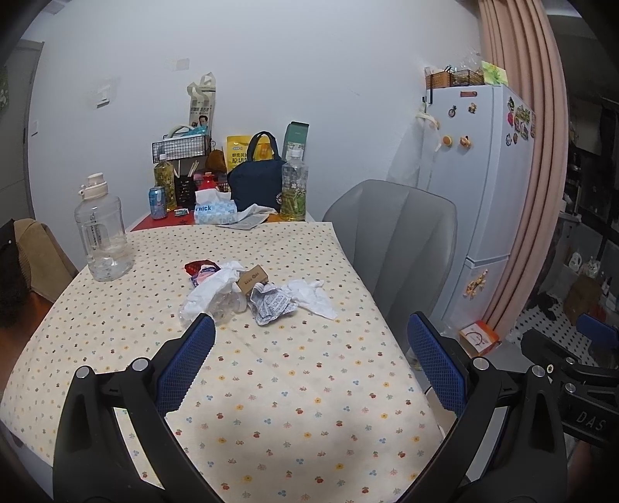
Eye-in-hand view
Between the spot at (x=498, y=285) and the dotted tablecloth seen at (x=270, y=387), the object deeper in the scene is the spot at (x=498, y=285).
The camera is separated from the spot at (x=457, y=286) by 1046 mm.
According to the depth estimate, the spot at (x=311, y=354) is 303 mm from the camera.
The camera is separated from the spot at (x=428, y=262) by 611 mm.
